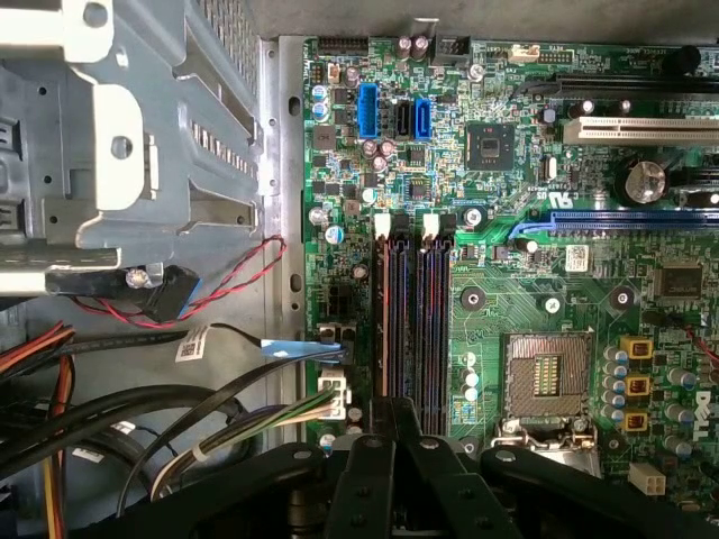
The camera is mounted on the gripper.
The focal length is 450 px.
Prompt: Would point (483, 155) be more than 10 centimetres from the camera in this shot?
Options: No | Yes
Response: Yes

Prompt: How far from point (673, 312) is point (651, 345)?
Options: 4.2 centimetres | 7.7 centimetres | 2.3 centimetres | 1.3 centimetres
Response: 2.3 centimetres

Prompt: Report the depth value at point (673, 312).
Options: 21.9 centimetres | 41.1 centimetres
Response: 21.9 centimetres

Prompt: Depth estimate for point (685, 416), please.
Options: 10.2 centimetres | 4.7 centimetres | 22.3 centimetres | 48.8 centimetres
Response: 22.3 centimetres

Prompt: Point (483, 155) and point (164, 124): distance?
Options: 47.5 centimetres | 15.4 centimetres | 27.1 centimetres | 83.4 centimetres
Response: 15.4 centimetres

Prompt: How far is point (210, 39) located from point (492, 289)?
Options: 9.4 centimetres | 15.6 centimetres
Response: 15.6 centimetres

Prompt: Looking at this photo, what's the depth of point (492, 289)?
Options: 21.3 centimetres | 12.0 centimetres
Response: 21.3 centimetres

